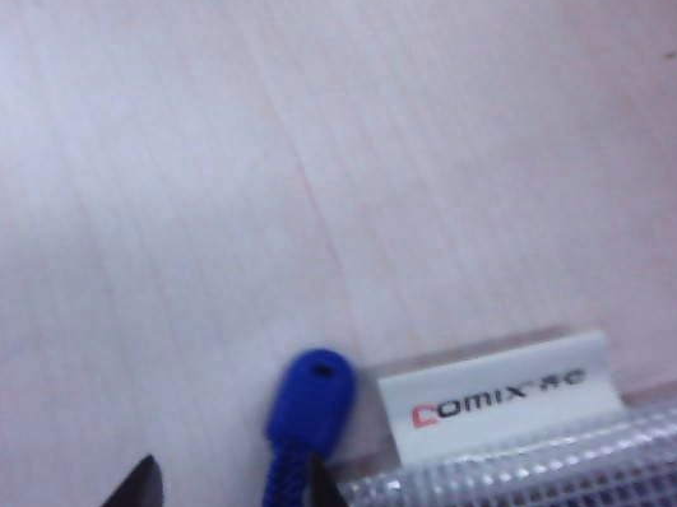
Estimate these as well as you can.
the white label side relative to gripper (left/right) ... right
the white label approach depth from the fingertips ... 2.0 cm
